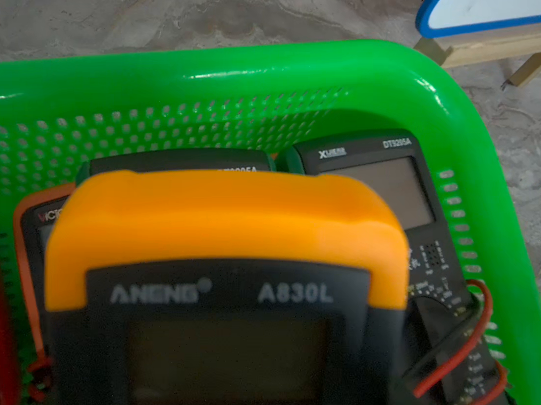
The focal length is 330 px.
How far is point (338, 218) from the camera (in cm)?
5.8
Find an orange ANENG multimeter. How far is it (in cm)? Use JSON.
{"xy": [220, 222], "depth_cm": 5.5}
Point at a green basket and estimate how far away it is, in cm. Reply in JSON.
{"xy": [117, 79], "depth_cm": 12.7}
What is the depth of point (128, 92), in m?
0.130
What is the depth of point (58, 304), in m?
0.055
